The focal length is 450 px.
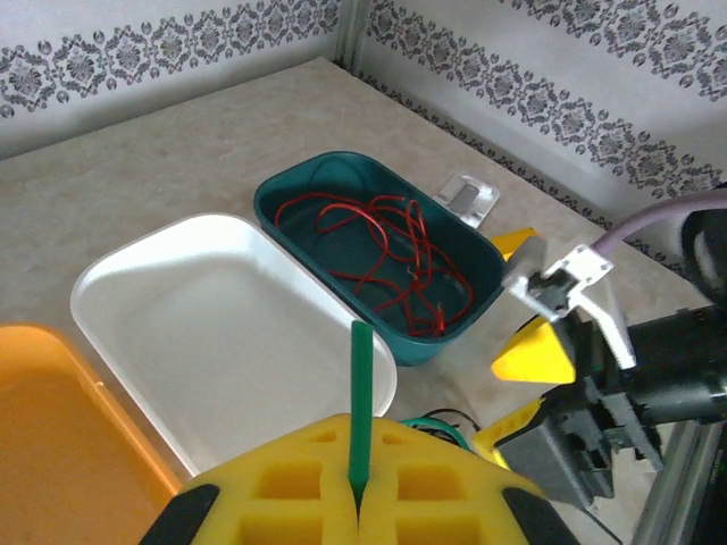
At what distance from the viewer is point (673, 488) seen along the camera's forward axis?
37.9cm

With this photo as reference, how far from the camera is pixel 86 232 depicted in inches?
17.77

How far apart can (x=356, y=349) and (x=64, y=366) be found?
0.344 m

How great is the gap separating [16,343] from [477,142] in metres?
0.683

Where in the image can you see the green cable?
(361,387)

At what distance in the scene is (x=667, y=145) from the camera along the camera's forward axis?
1.874ft

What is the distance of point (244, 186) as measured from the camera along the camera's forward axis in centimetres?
53.4

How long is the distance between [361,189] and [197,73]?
318 millimetres

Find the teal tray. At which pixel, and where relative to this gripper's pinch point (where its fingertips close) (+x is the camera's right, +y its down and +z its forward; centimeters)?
[285, 204], offset (-7.6, -11.1, 38.5)

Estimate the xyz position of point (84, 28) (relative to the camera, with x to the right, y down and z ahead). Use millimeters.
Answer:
(-303, -277, 494)

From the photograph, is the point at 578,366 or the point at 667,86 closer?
the point at 578,366

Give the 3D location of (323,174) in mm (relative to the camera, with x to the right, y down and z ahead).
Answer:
(-37, -116, 507)

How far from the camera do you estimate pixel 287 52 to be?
734 mm

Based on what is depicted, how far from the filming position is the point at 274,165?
57.2 centimetres

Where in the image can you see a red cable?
[386, 251]

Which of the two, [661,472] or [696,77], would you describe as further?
[696,77]

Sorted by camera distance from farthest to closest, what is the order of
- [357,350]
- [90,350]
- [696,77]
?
[696,77], [90,350], [357,350]

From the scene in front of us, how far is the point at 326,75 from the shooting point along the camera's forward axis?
0.745m

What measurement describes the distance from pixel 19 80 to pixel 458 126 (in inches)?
24.05

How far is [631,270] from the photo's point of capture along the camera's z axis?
560mm
